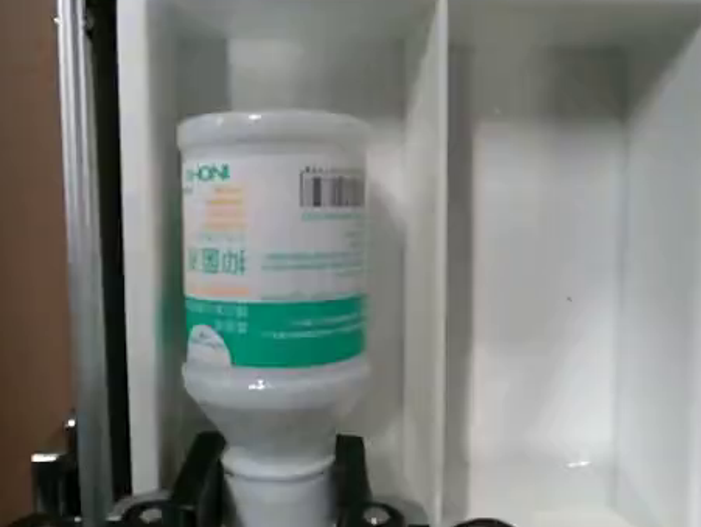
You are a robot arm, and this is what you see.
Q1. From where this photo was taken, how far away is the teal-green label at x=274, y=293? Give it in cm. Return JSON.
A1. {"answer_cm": 12.2}

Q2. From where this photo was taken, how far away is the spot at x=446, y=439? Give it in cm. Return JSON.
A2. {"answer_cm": 17.8}

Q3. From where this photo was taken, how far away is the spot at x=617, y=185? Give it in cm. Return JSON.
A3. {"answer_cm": 17.9}

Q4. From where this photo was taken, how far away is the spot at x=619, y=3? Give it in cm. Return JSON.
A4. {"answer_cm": 14.3}

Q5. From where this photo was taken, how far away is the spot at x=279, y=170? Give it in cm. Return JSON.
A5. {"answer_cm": 12.0}

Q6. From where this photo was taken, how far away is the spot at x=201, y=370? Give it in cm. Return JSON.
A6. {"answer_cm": 12.9}

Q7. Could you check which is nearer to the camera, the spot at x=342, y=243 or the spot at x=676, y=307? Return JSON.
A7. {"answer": "spot at x=342, y=243"}

